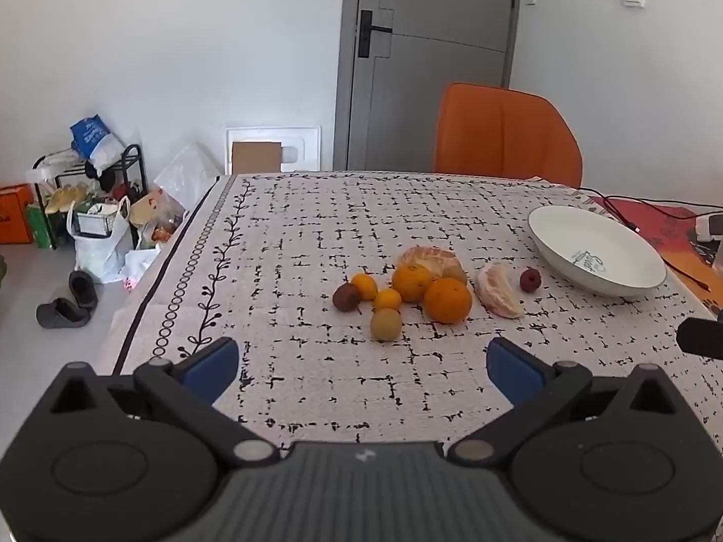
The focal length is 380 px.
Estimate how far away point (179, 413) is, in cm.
6.6
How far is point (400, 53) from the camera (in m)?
1.586
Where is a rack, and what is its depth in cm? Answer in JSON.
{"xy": [133, 156], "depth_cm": 154.7}
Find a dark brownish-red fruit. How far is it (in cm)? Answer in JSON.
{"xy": [529, 279], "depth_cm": 37.1}
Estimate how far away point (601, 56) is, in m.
1.036
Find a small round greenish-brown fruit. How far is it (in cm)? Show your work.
Position in the image: (386, 323)
Edge pixels: (386, 308), (386, 341)
Apparent span = 341 - 308 = 33 px
True span ≈ 2.6 cm
Distance from the camera = focal length · true span / apparent span = 380 · 2.6 / 33 = 29.9 cm
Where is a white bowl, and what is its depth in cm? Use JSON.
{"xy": [589, 247], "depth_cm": 45.8}
